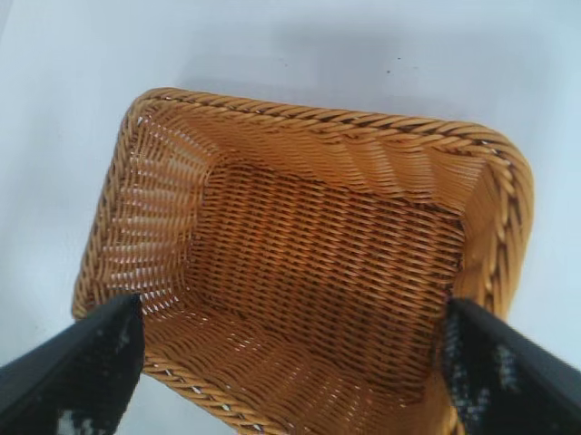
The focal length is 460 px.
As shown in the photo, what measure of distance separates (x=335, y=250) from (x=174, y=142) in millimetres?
151

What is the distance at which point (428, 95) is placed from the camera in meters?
0.324

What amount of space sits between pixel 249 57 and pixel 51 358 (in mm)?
359

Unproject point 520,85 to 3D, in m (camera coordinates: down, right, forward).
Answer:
(-0.076, 0.143, 0.296)

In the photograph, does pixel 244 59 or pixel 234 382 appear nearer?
pixel 234 382

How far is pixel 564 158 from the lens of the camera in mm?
277

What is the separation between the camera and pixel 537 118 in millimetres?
287

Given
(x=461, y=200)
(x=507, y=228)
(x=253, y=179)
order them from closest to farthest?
(x=507, y=228)
(x=461, y=200)
(x=253, y=179)

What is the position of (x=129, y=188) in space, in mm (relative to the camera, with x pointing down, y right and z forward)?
(-14, -125, 355)

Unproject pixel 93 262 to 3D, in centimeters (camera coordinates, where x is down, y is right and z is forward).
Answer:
(4.1, -14.6, 34.3)

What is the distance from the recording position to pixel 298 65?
1.250 feet

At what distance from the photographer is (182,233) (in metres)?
0.397

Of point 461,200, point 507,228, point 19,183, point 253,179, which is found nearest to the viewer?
point 507,228

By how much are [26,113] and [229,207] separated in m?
0.338

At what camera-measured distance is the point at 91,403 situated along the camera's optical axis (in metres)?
0.093

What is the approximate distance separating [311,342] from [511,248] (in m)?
0.171

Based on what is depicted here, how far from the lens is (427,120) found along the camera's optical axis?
0.239 m

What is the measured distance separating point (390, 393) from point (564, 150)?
0.604ft

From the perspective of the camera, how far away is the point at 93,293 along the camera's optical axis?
0.342 metres

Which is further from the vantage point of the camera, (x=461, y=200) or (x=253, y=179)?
(x=253, y=179)

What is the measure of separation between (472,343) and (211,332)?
0.275 m

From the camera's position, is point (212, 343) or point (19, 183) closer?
point (212, 343)

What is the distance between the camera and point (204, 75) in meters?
0.430
